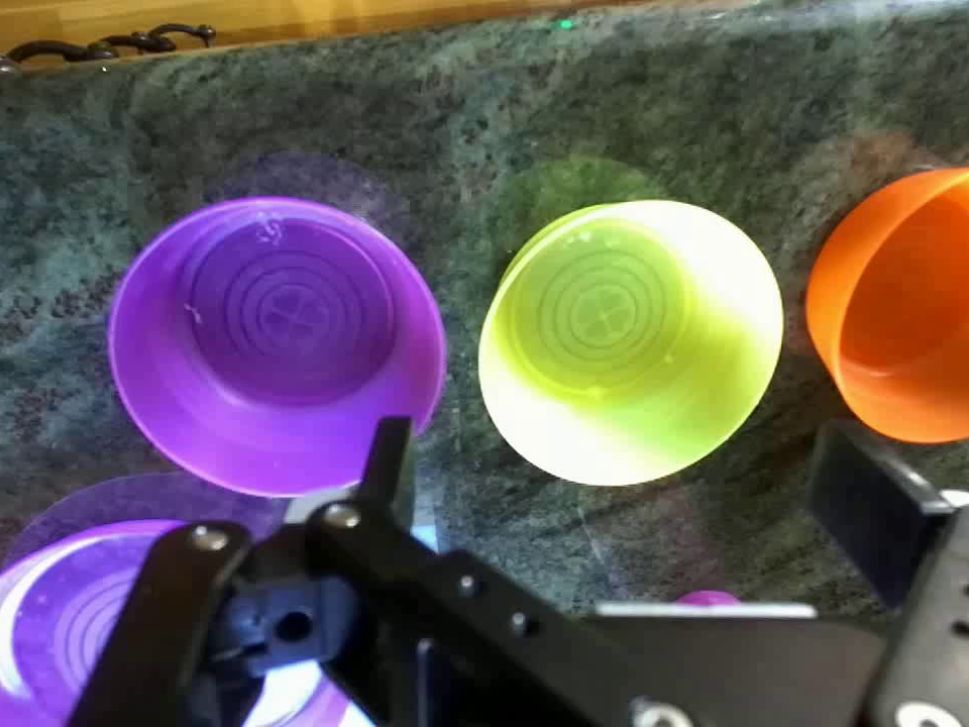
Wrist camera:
Which way should I push the bright orange cup seen at (962,274) to get it closer to the lime green cup seen at (634,321): left or right, from the camera's view?
Answer:
left
If a laser pointer's dot moved from the lime green cup seen at (634,321) to the bright orange cup seen at (962,274) on a screen displaying this picture, would it travel right or left?
Answer:
right
